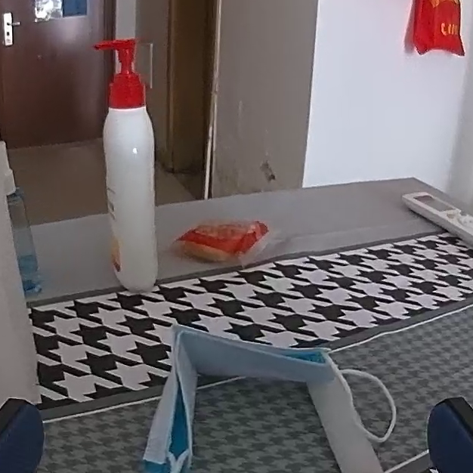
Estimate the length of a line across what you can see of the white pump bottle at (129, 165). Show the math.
True span ≈ 3.7 cm
Edge pixels: (105, 167), (155, 163)
Apparent span = √((155 − 105)² + (167 − 163)²) = 50 px
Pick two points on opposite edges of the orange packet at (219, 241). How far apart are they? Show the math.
True span ≈ 8.4 cm
Edge pixels: (171, 243), (261, 241)
Apparent span = √((261 − 171)² + (243 − 241)²) = 90 px
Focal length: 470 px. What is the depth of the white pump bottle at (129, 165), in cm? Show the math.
Depth = focal length × true span / apparent span = 470 × 3.7 / 50 = 34.8 cm
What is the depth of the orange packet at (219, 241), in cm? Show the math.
Depth = focal length × true span / apparent span = 470 × 8.4 / 90 = 43.9 cm
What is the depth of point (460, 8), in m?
1.33
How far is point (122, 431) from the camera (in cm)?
25.1
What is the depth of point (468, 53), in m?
1.51
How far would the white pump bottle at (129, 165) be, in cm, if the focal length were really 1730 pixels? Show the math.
Depth = focal length × true span / apparent span = 1730 × 3.7 / 50 = 128.0 cm
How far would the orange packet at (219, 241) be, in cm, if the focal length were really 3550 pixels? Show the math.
Depth = focal length × true span / apparent span = 3550 × 8.4 / 90 = 331.3 cm
